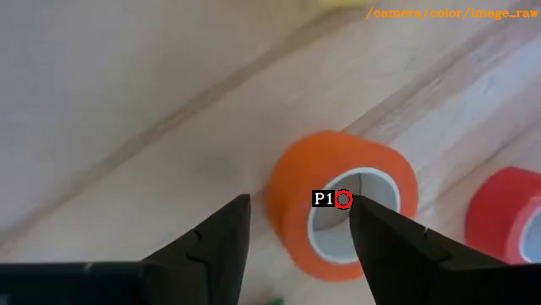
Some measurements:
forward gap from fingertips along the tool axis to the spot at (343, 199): 1.9cm.
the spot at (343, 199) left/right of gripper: Right.
